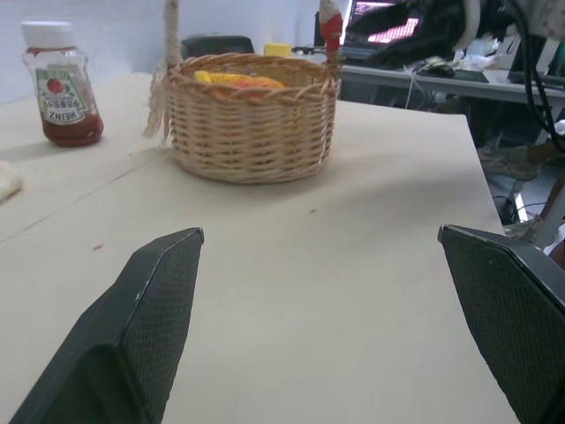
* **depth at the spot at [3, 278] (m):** 0.233
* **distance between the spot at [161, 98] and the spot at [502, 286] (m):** 0.408
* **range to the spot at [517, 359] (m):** 0.068
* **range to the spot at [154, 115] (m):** 0.424
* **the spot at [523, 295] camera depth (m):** 0.067
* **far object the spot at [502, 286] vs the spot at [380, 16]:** spot at [380, 16]
